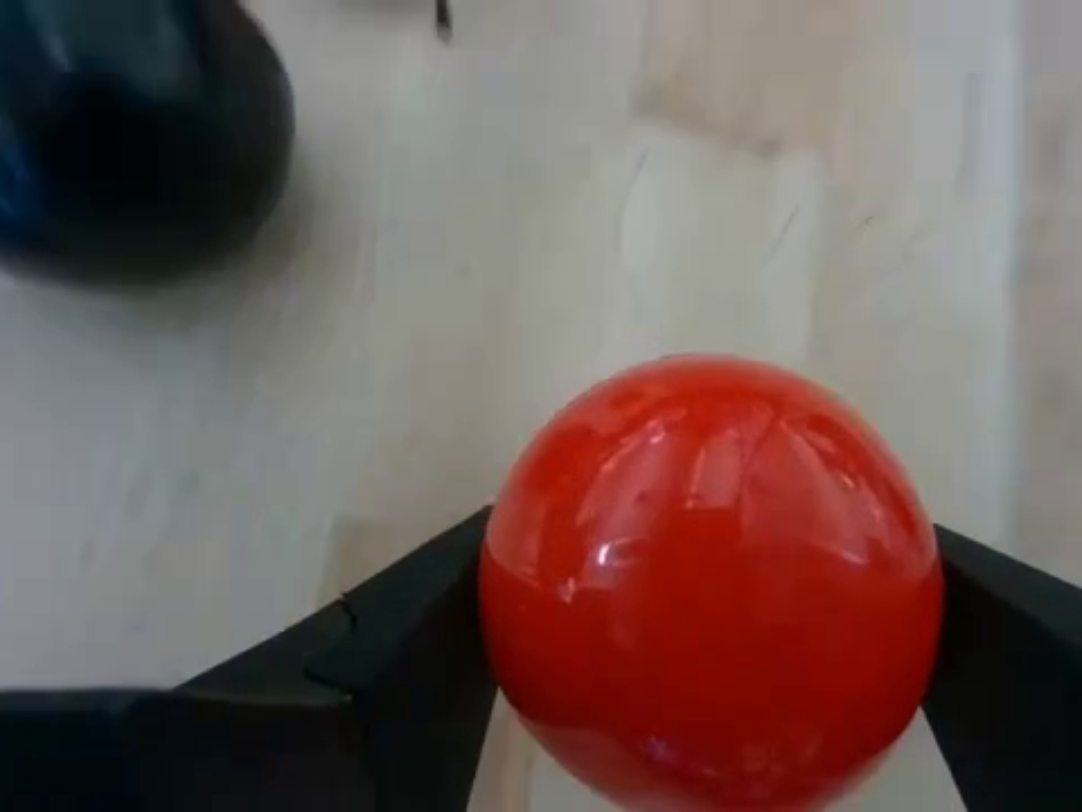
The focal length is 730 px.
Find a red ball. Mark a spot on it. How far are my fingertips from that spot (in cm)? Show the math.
Where the fingertips would meet: at (700, 540), depth ≈ 11.0 cm
Red ball: at (713, 574), depth ≈ 6.7 cm
Forward = object depth - fingertip depth = 6.7 - 11.0 = -4.3 cm
Right of the fingertips ≈ -0.3 cm
Down from the fingertips ≈ -0.4 cm
Total distance = sqrt(forward^2 + right^2 + down^2) = sqrt((-4.3)^2 + (-0.3)^2 + (-0.4)^2) = 4.3 cm
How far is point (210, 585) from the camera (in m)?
0.129
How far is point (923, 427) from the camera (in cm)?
15.1
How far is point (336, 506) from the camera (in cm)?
13.4
